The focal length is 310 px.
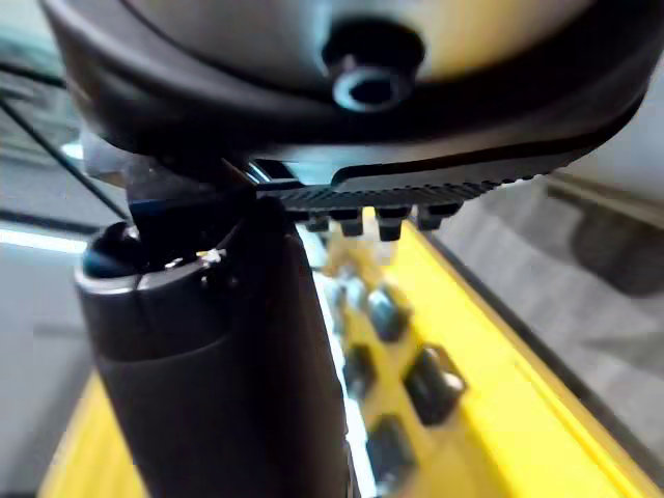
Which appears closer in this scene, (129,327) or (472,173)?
(129,327)

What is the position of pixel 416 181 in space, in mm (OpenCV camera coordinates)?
(20, -19, 80)

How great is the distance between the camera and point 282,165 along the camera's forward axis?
68mm

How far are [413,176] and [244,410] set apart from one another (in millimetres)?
63

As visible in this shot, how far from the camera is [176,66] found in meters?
0.046

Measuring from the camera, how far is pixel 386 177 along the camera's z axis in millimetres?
77

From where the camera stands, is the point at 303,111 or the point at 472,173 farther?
the point at 472,173

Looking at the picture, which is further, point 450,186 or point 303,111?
point 450,186

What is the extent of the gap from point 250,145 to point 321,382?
5.4cm

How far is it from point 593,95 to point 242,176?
0.214 feet

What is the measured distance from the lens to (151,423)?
2.18 inches

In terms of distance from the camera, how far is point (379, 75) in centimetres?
4.5

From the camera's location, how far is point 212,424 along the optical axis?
56mm

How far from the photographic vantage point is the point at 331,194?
95 millimetres

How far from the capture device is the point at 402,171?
0.239ft

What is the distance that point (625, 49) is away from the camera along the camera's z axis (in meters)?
0.047

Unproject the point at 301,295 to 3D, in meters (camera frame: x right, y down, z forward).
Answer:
(-0.008, 0.009, 0.068)

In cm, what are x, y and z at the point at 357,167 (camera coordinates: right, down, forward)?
(0.4, -1.9, 7.0)

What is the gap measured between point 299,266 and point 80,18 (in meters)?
0.053

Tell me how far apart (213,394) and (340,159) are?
0.050 meters

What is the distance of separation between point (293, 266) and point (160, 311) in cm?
2.6
